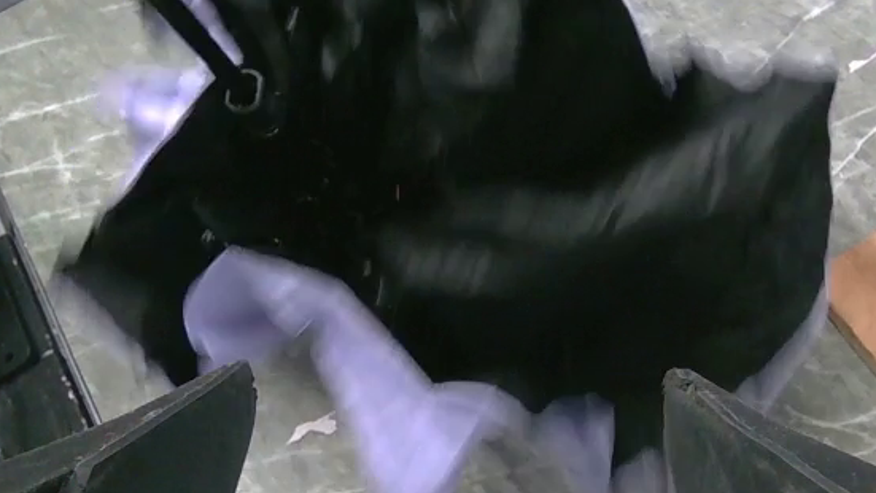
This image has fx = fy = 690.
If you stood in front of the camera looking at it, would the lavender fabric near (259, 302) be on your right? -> yes
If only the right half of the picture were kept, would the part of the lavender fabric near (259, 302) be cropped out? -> yes
